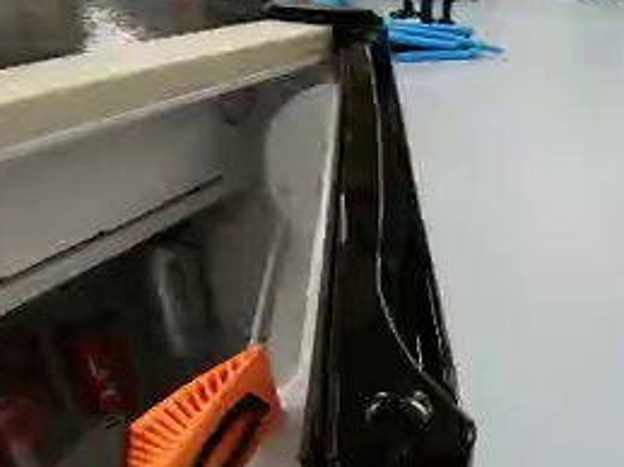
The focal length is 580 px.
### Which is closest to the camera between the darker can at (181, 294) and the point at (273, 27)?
the point at (273, 27)

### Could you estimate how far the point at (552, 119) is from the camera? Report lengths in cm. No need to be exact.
265 cm

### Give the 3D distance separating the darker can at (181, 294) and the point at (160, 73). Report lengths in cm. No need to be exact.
37 cm

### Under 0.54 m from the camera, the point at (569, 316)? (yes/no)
no

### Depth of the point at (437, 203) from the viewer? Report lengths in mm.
1921 mm

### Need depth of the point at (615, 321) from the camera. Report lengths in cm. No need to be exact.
133 cm

